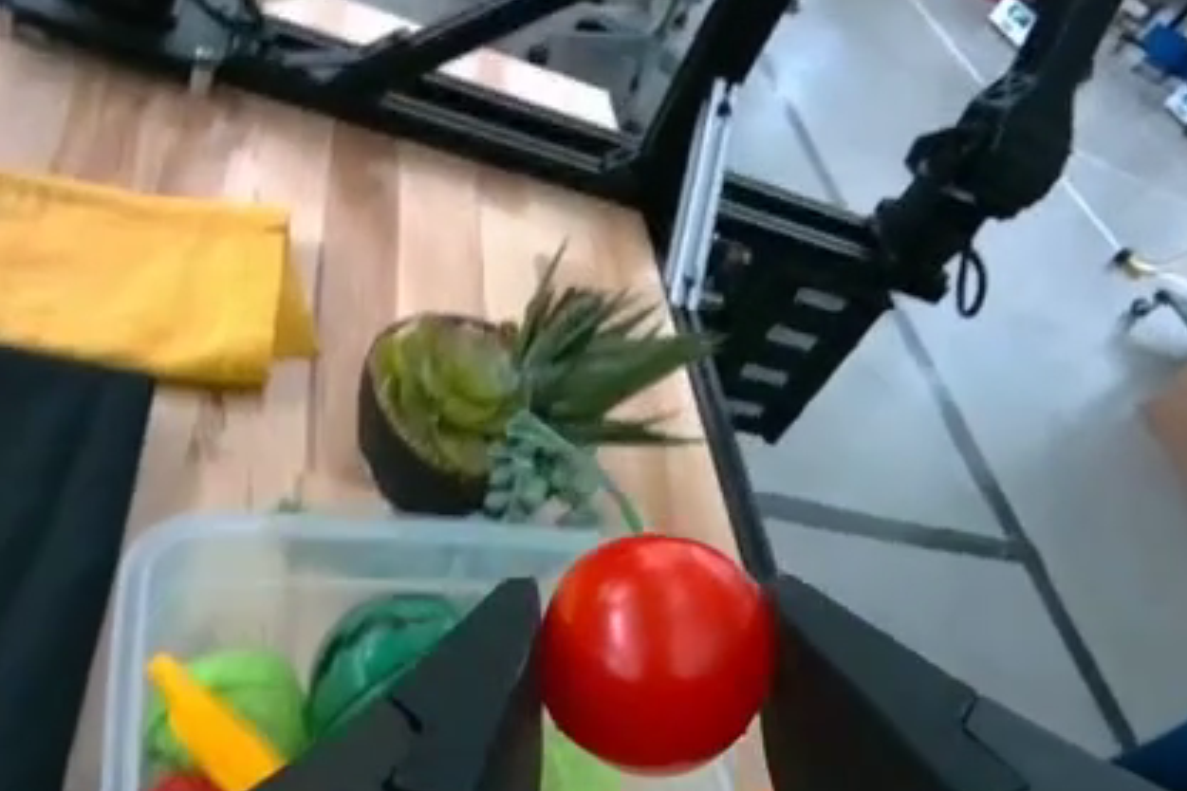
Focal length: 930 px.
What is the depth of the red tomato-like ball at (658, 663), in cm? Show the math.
Real span: about 2.4 cm
Edges: (658, 536), (658, 772)
Apparent span = 772 - 536 = 236 px
Distance = focal length * real span / apparent span = 930 * 2.4 / 236 = 9.5 cm
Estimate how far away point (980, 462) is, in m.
2.423
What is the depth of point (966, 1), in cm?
544.3
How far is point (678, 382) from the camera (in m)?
0.562
